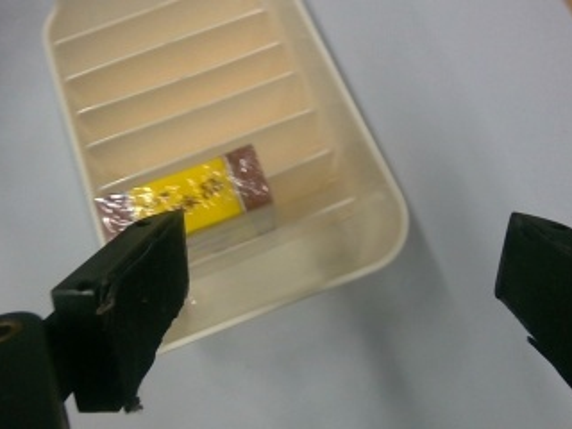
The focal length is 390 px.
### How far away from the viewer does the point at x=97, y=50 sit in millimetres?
Estimated at 236 mm.

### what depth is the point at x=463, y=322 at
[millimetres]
241 mm, roughly.

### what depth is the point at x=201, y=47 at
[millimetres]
230 mm, roughly.

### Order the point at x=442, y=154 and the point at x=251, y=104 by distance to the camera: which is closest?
The closer one is the point at x=251, y=104.

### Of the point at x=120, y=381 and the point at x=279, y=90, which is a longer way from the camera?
Farther: the point at x=279, y=90

